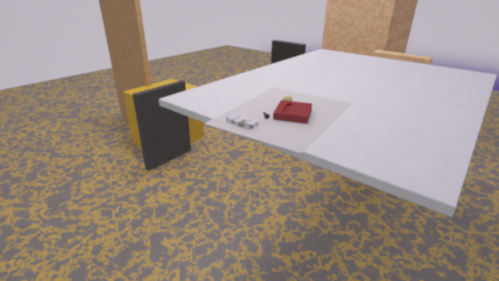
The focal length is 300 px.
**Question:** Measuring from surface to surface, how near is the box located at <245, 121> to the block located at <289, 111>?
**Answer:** Around 0.071m

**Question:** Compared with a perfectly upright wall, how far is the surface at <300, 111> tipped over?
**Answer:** Around 90°

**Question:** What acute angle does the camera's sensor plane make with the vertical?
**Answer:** Around 28°

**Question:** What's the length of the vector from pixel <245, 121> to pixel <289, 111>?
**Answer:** Around 0.167m

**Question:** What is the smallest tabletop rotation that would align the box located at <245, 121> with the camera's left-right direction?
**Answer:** Around 39°

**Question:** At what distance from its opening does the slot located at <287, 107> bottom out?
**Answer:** Around 0.009m

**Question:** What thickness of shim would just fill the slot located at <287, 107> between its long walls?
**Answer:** Around 0.021m

